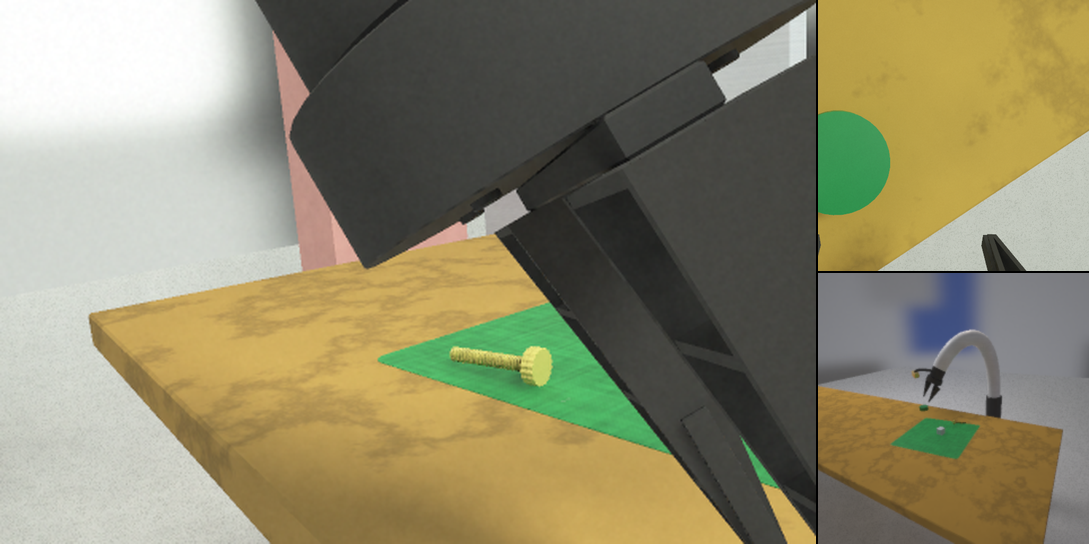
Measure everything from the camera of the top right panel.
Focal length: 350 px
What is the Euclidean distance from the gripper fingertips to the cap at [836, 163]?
1.7 in
